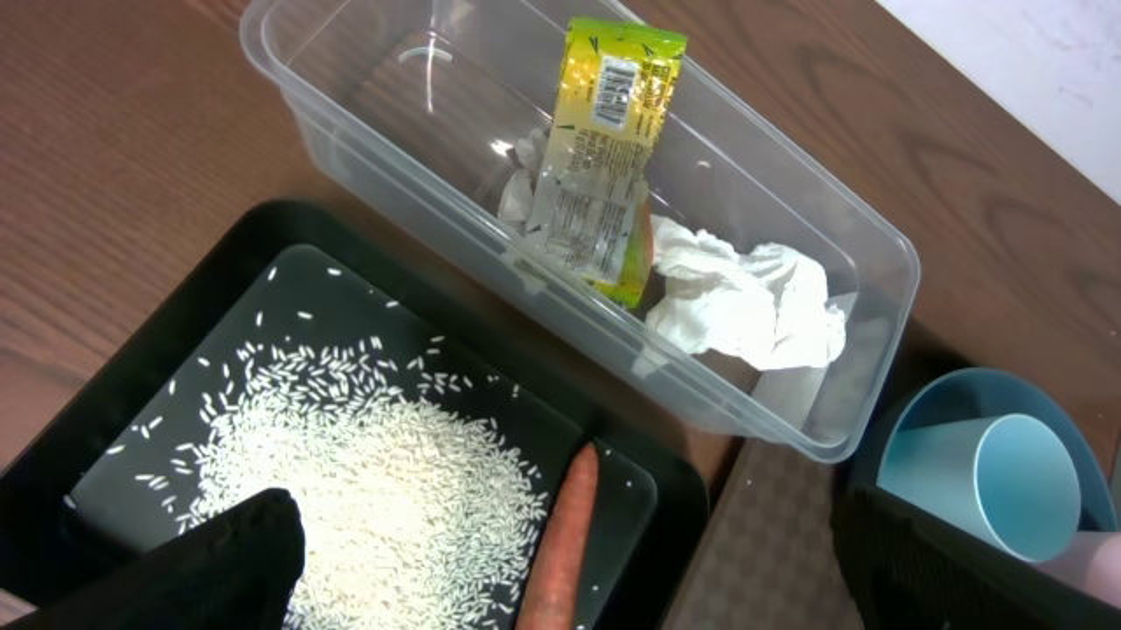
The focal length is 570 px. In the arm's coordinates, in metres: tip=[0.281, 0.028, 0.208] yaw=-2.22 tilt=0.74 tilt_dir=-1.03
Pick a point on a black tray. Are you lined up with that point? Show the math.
Black tray: pixel (63, 545)
Where the gripper would land if lowered straight down: (428, 464)
Error right in the image ≈ -0.151 m
Error up in the image ≈ -0.034 m
Image right, in the arm's axes = (cos(yaw), sin(yaw)) = (cos(-2.22), sin(-2.22)) = (-0.605, -0.797)
Image up, in the arm's axes = (-sin(yaw), cos(yaw)) = (0.797, -0.605)
Move = error right × image right + error up × image up = -0.151 × (-0.605, -0.797) + (-0.034) × (0.797, -0.605) = (0.064, 0.141) m
New position = tip + move = (0.281, 0.028) + (0.064, 0.141) = (0.345, 0.169) m
Distance to move = √(0.064² + 0.141²) = 0.155 m
Lined up (within 0.02 m)? 0.155 ≥ 0.02, so no
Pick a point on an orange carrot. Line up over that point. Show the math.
Orange carrot: pixel (554, 576)
Where the gripper would land if lowered straight down: (428, 464)
Error right in the image ≈ 0.063 m
Error up in the image ≈ -0.054 m
Image right, in the arm's axes = (cos(yaw), sin(yaw)) = (cos(-2.22), sin(-2.22)) = (-0.605, -0.797)
Image up, in the arm's axes = (-sin(yaw), cos(yaw)) = (0.797, -0.605)
Move = error right × image right + error up × image up = 0.063 × (-0.605, -0.797) + (-0.054) × (0.797, -0.605) = (-0.081, -0.018) m
New position = tip + move = (0.281, 0.028) + (-0.081, -0.018) = (0.200, 0.010) m
Distance to move = √((-0.081)² + (-0.018)²) = 0.083 m
Lined up before moving (within 0.02 m)? 0.083 ≥ 0.02, so no
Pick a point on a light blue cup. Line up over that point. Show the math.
Light blue cup: pixel (994, 473)
Where the gripper would land if lowered straight down: (428, 464)
Error right in the image ≈ 0.322 m
Error up in the image ≈ -0.004 m
Image right, in the arm's axes = (cos(yaw), sin(yaw)) = (cos(-2.22), sin(-2.22)) = (-0.605, -0.797)
Image up, in the arm's axes = (-sin(yaw), cos(yaw)) = (0.797, -0.605)
Move = error right × image right + error up × image up = 0.322 × (-0.605, -0.797) + (-0.004) × (0.797, -0.605) = (-0.198, -0.254) m
New position = tip + move = (0.281, 0.028) + (-0.198, -0.254) = (0.083, -0.226) m
Distance to move = √((-0.198)² + (-0.254)²) = 0.322 m
Lined up before moving (within 0.02 m)? 0.322 ≥ 0.02, so no
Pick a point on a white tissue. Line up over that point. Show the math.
White tissue: pixel (741, 307)
Where the gripper would land if lowered straight down: (428, 464)
Error right in the image ≈ 0.154 m
Error up in the image ≈ 0.084 m
Image right, in the arm's axes = (cos(yaw), sin(yaw)) = (cos(-2.22), sin(-2.22)) = (-0.605, -0.797)
Image up, in the arm's axes = (-sin(yaw), cos(yaw)) = (0.797, -0.605)
Move = error right × image right + error up × image up = 0.154 × (-0.605, -0.797) + 0.084 × (0.797, -0.605) = (-0.026, -0.174) m
New position = tip + move = (0.281, 0.028) + (-0.026, -0.174) = (0.255, -0.146) m
Distance to move = √((-0.026)² + (-0.174)²) = 0.176 m
Lined up before moving (within 0.02 m)? 0.176 ≥ 0.02, so no
